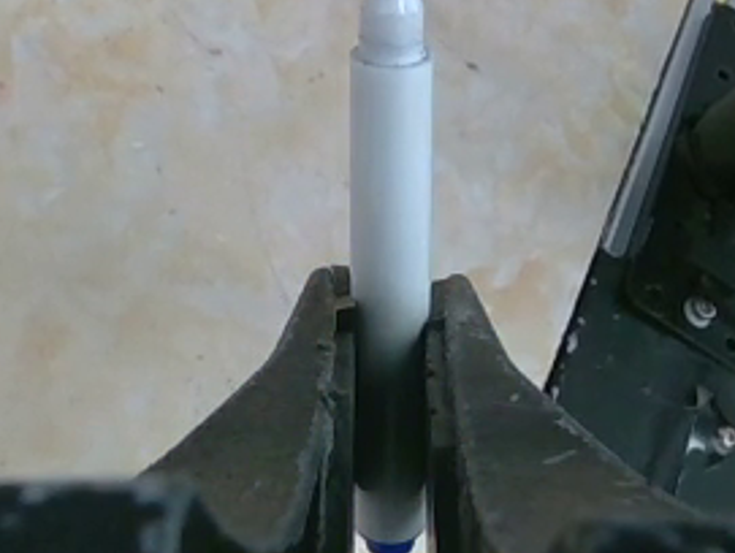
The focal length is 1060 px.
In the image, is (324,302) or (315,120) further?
(315,120)

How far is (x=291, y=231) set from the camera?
399 millimetres

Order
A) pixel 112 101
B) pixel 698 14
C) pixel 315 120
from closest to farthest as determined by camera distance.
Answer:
pixel 112 101
pixel 315 120
pixel 698 14

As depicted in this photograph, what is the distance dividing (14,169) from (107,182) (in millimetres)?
31

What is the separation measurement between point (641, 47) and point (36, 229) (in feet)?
1.011

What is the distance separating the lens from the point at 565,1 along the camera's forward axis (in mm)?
506

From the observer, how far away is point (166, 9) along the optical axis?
41.2cm

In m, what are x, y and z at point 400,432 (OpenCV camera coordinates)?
(0.004, 0.018, 0.129)

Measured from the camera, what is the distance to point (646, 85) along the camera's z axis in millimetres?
507

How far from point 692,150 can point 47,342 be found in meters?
0.297

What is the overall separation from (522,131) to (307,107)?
0.332ft

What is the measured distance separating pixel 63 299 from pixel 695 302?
260 mm

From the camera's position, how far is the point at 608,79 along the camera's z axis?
498mm

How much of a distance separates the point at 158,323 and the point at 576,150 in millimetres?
210

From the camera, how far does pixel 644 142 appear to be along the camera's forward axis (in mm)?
490

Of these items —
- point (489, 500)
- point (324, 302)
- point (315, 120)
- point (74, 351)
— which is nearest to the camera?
point (489, 500)

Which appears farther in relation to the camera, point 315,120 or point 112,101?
point 315,120

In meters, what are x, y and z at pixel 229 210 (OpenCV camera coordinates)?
(-0.051, -0.025, 0.392)

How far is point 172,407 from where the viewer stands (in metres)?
0.358

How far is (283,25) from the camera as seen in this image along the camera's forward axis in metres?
0.432

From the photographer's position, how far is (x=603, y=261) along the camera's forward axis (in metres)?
0.454

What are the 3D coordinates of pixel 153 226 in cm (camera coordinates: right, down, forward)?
(-7.6, -1.8, 37.7)

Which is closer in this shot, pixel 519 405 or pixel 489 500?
pixel 489 500
